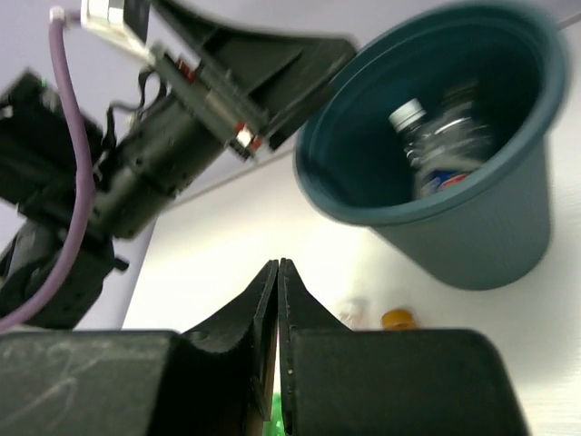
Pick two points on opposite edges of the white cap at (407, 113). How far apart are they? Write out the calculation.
Real span ~ 3.5 cm
Opposite edges: (392, 124), (420, 105)
Apparent span = sqrt((420 - 392)**2 + (124 - 105)**2) = 34 px
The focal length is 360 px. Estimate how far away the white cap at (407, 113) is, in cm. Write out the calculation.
Depth = focal length * real span / apparent span = 360 * 3.5 / 34 = 37.1 cm
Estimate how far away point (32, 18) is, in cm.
63.1
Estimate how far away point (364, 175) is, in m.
0.404
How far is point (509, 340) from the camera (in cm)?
38.1
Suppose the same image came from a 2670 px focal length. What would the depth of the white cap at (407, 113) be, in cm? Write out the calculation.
Depth = focal length * real span / apparent span = 2670 * 3.5 / 34 = 274.9 cm
